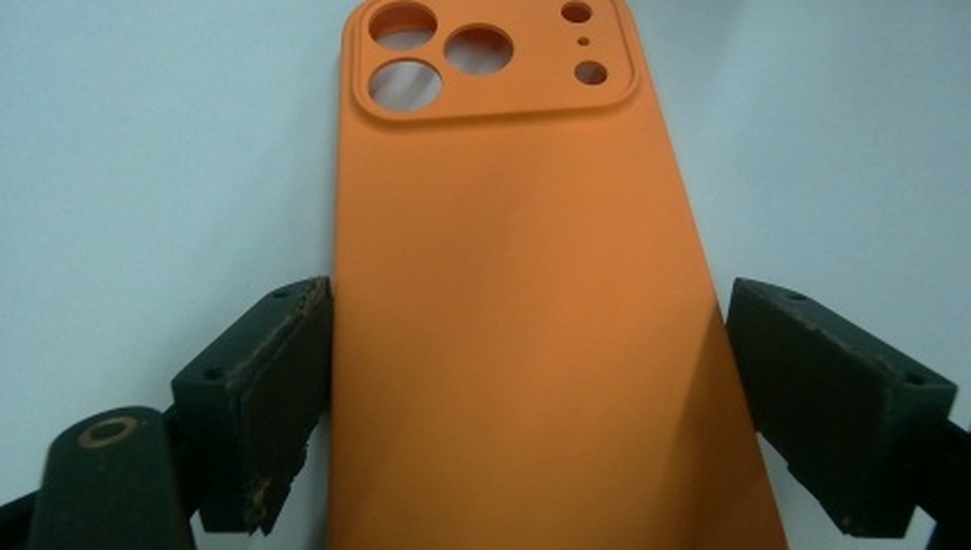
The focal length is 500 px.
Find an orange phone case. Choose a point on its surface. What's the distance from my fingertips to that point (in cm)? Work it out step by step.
Where the fingertips would meet: pixel (527, 308), depth ≈ 11.4 cm
Orange phone case: pixel (543, 425), depth ≈ 7.8 cm
Ahead = object depth − fingertip depth = 7.8 − 11.4 = -3.6 cm
Right of the fingertips ≈ 0.0 cm
Down from the fingertips ≈ 1.6 cm
Distance = √(ahead² + right² + down²) = √((-3.6)² + 0.0² + 1.6²) = 3.9 cm
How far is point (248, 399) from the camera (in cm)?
6.1
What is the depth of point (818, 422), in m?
0.07
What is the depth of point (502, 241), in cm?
9.0
